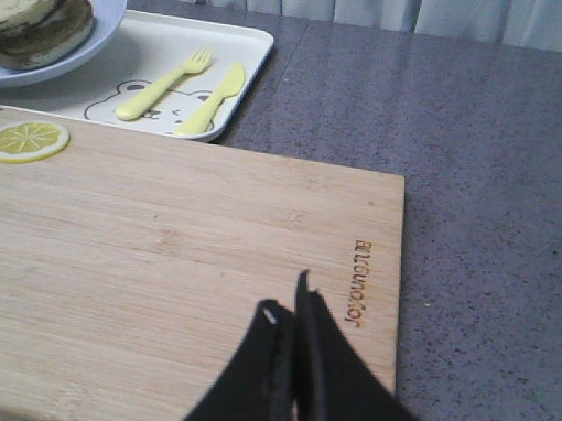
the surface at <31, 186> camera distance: 37 cm
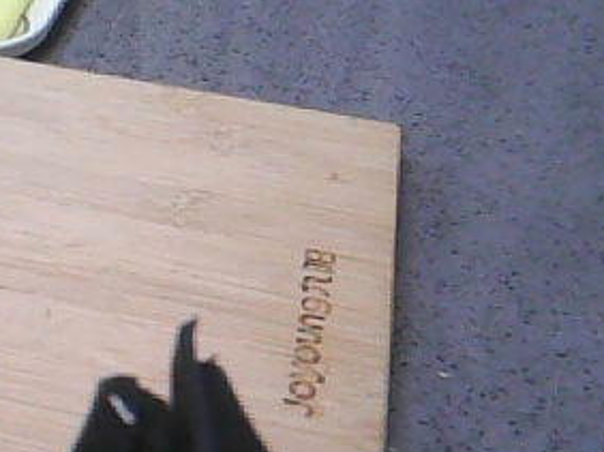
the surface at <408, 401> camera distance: 33 cm
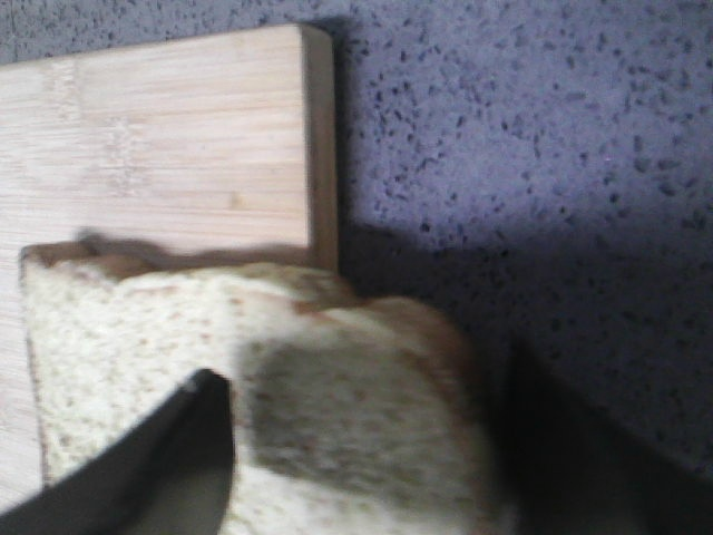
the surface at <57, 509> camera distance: 7 cm
